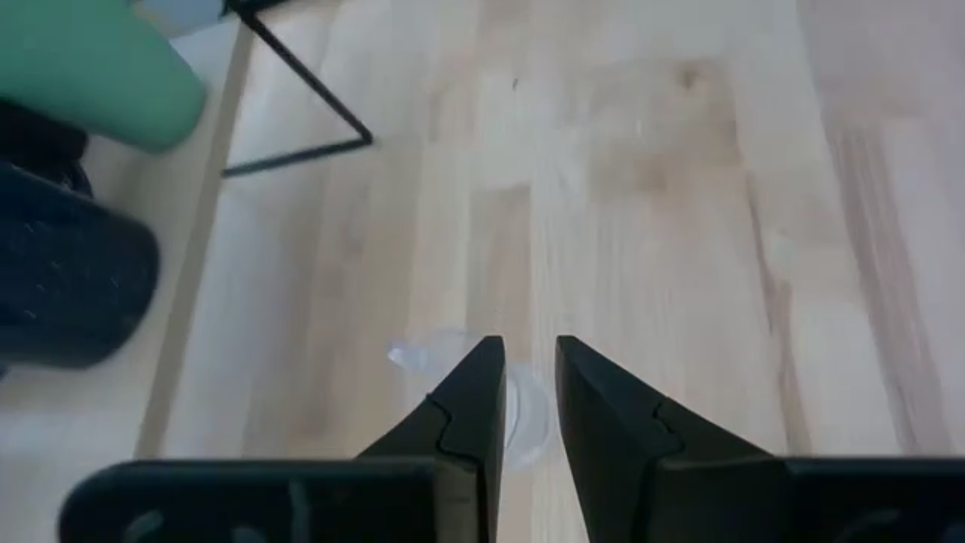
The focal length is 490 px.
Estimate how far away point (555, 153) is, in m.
0.361
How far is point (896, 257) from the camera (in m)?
0.263
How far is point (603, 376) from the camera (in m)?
0.083
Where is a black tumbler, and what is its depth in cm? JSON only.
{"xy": [79, 254], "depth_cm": 22.0}
